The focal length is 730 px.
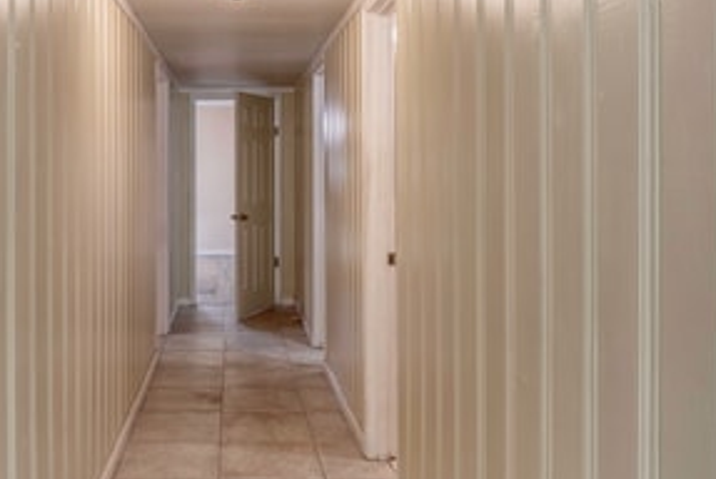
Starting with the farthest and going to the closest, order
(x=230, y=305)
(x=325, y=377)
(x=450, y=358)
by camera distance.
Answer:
(x=230, y=305) → (x=325, y=377) → (x=450, y=358)

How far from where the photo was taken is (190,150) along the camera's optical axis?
7.06m

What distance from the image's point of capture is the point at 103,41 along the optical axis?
296 centimetres

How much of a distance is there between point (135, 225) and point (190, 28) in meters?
1.21

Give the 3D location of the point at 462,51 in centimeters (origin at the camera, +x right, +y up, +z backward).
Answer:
(27, 51, -202)

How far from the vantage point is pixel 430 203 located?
235 cm

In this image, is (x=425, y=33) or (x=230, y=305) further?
(x=230, y=305)

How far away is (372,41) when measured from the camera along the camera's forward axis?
3.44 metres

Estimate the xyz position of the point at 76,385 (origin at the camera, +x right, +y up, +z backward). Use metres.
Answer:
(-0.98, -0.50, -2.44)

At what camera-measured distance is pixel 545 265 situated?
5.05 feet

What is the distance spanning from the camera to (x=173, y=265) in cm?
678

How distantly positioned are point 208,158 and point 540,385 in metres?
9.21

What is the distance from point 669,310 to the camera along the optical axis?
1134 millimetres

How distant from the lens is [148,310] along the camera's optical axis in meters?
4.63

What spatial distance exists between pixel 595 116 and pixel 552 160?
0.18 metres

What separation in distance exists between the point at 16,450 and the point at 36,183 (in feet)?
2.31

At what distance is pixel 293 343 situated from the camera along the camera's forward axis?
596 centimetres

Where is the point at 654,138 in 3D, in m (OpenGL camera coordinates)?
(0.42, 0.15, -1.15)

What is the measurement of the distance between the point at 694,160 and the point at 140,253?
12.0 feet

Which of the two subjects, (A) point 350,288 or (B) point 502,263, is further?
(A) point 350,288

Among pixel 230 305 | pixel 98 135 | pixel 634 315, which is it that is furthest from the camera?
pixel 230 305

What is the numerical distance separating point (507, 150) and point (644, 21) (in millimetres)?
575

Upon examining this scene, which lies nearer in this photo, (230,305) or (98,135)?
(98,135)
